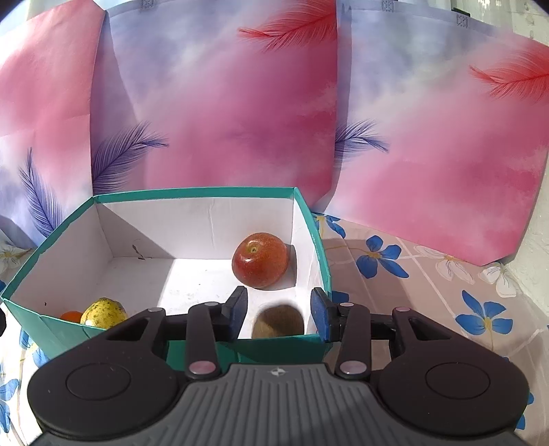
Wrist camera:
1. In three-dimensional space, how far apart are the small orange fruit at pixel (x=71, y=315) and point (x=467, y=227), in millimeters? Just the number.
559
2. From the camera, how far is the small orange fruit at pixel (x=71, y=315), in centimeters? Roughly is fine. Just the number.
20
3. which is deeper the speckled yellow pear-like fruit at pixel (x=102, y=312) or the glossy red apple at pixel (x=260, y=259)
glossy red apple
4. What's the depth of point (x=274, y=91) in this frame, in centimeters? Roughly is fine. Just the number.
34
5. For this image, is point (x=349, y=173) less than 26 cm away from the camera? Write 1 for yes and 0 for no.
0
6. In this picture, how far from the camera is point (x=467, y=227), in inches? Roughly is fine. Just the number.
13
